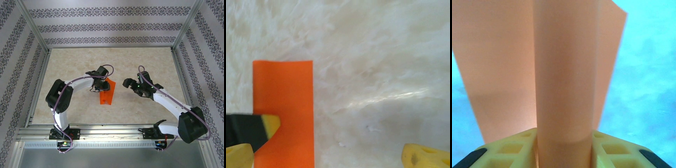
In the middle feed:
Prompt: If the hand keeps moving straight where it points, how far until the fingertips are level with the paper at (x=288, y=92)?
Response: 15.2 cm

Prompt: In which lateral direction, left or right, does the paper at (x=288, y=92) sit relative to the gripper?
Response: left

